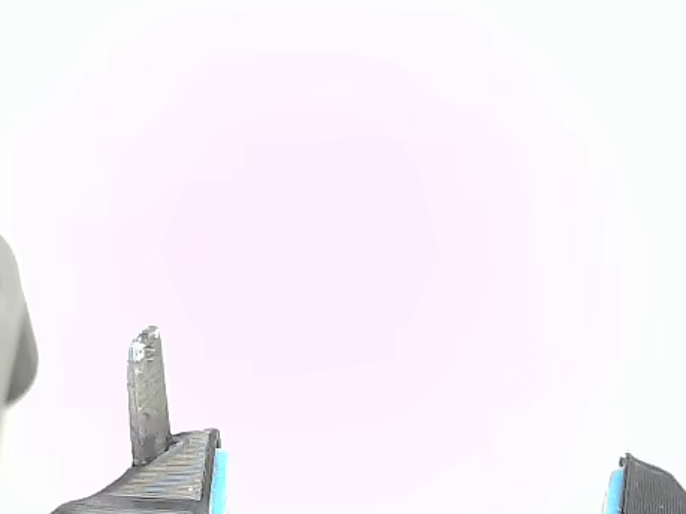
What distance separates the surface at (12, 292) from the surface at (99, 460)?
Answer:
6.4 cm
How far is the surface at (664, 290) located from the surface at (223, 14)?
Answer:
22.0 cm
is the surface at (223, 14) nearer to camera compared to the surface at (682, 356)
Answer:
Nope
